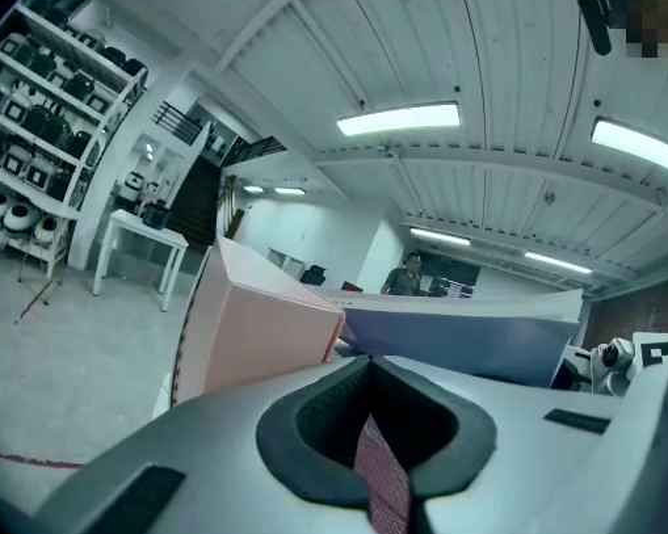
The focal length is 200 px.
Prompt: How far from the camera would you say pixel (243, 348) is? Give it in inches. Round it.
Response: 3in, roughly.

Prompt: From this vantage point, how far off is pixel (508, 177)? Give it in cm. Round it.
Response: 165cm, roughly.

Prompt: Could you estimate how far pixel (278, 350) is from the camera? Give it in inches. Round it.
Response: Approximately 4in.

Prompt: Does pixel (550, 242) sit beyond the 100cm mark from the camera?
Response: yes

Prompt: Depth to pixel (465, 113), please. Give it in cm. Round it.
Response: 128cm or so.

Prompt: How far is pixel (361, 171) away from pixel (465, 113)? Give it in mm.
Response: Straight line: 2022mm.

